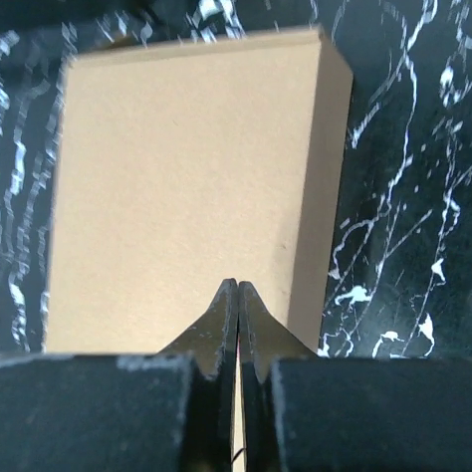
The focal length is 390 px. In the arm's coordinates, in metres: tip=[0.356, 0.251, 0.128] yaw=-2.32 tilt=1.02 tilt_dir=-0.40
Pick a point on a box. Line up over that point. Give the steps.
Box: at (199, 167)
Where the gripper would land: (288, 281)
Gap right in the image ~ -0.048 m
Gap up in the image ~ 0.062 m
Image right, in the arm's axes = (cos(yaw), sin(yaw)) = (cos(-2.32), sin(-2.32)) = (-0.681, -0.732)
Image up, in the arm's axes = (-sin(yaw), cos(yaw)) = (0.732, -0.681)
Move = gap right * image right + gap up * image up = -0.048 * (-0.681, -0.732) + 0.062 * (0.732, -0.681) = (0.078, -0.007) m
New position = tip + move = (0.356, 0.251) + (0.078, -0.007) = (0.434, 0.244) m
Distance to move = sqrt(0.078**2 + (-0.007)**2) = 0.078 m
Lined up before the move (within 0.02 m)? 0.078 >= 0.02, so no
